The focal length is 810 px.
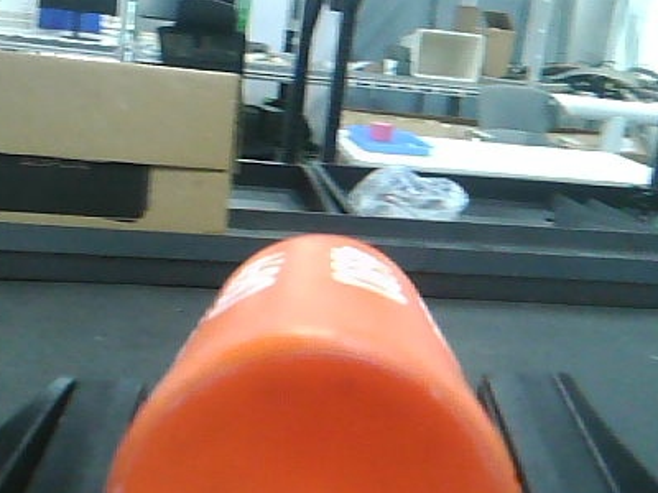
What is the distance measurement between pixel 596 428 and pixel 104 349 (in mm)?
813

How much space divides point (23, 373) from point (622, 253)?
102.0cm

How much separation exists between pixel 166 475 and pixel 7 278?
0.974m

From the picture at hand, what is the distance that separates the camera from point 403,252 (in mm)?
1082

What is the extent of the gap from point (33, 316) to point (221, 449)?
0.889 meters

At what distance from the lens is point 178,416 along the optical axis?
0.087 meters

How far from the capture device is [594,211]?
1.976 m

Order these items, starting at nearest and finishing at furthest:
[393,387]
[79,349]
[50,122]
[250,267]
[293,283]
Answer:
[393,387]
[293,283]
[250,267]
[79,349]
[50,122]

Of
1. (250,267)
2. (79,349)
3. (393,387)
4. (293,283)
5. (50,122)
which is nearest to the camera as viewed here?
(393,387)

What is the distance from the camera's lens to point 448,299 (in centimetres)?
113.8

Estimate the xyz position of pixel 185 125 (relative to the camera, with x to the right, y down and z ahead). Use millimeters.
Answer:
(-178, -150, 996)

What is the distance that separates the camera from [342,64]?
183.3 centimetres

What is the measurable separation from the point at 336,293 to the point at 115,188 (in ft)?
3.070

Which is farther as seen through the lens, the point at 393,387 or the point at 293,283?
the point at 293,283

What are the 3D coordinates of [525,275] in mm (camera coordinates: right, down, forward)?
(272, 39, 1144)

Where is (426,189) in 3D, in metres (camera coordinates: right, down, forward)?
(0.212, -0.124, 1.771)

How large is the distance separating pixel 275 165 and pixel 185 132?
33.95 inches

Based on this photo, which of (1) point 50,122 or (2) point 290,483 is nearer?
(2) point 290,483

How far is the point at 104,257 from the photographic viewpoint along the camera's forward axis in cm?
100.2

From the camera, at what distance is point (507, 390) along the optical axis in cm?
10.4

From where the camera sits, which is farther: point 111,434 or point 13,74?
point 13,74

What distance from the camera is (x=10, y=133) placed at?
37.50 inches

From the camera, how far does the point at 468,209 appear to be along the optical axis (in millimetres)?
1928
